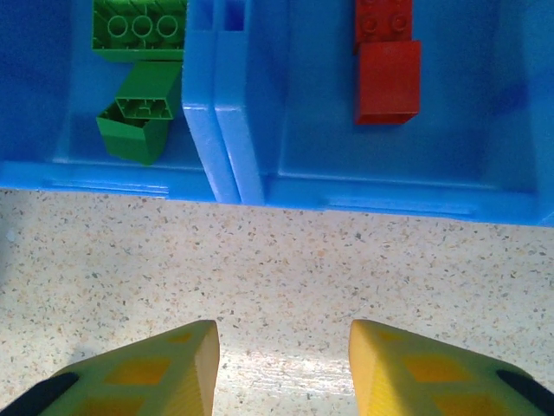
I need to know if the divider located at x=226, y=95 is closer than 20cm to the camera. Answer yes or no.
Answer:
yes
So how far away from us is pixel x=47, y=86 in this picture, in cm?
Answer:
about 20.9cm
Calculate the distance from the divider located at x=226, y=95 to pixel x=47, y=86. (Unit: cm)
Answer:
about 16.3cm
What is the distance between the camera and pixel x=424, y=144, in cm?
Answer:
about 21.1cm
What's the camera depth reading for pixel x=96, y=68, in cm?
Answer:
about 23.0cm
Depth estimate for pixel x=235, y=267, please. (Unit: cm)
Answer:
about 23.2cm
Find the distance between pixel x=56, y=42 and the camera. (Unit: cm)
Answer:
about 21.4cm
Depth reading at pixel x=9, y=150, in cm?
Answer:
about 18.6cm
